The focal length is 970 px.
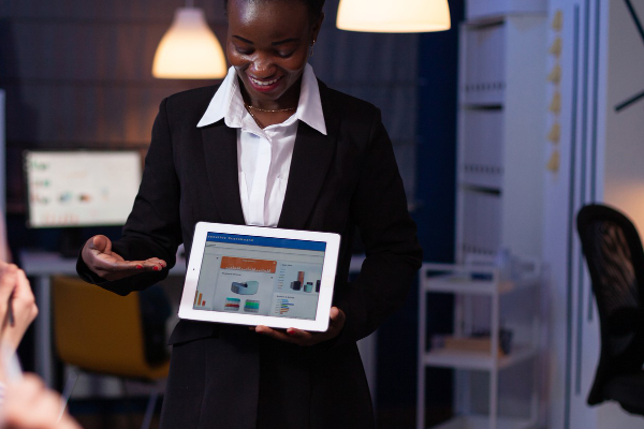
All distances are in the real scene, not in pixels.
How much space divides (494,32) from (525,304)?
1.31 m

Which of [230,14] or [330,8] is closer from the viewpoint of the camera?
[230,14]

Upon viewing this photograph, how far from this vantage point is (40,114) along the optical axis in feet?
15.8

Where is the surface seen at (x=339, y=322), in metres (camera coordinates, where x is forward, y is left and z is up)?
(1.59, -0.03, -0.18)

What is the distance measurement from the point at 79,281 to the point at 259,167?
243 centimetres

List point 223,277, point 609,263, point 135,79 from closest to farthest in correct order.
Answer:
point 223,277, point 609,263, point 135,79

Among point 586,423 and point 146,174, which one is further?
point 586,423

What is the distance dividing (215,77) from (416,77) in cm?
115

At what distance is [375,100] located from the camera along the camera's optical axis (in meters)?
5.08

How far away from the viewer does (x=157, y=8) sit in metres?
4.92

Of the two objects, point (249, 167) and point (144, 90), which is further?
point (144, 90)

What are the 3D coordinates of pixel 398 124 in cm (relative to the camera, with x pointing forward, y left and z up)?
(508, -40, 46)

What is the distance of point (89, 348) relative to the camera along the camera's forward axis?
3.97 meters

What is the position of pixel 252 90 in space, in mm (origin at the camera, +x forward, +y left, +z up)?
(1685, 120, 213)

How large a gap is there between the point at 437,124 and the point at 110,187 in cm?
174

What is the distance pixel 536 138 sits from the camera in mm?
4571

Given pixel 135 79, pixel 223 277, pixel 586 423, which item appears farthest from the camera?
pixel 135 79

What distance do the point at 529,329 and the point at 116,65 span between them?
7.87ft

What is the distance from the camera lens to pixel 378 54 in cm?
505

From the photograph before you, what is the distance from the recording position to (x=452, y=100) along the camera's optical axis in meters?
5.21

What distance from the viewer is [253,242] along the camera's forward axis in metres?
1.60

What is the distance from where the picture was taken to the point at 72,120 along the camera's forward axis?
4.87m

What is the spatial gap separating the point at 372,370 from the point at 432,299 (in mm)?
892
